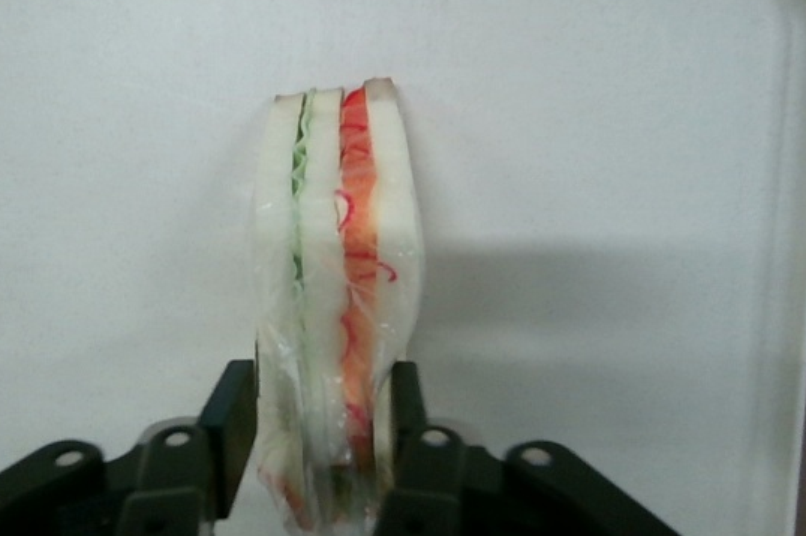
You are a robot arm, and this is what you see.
Which way must you shift to be aligned with the tray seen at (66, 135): left or right? Answer in a sentence.
Answer: From the hand's current position, the tray is to the left.
Robot, how far forward along the tool axis is the tray from your fingertips? Answer in a sentence.
Answer: Depth-wise, along the approach, the tray lies in front of the fingers by 7.3 centimetres.
wrist camera vertical offset from the gripper axis to the tray
Answer in a sentence.
Answer: Viewed through the wrist-mounted camera, the tray is displaced vertically from the gripper's boresight by 6.8 centimetres up.
What's the range from the camera to the sandwich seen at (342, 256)? Answer in a sentence.
Answer: The z-distance from the camera to the sandwich is 16.1 centimetres.
Relative to the gripper's current aim, how far over and up or down is the sandwich? Answer in a sentence.
Answer: You point straight at the sandwich after moving 0.5 centimetres right and 3.8 centimetres up.
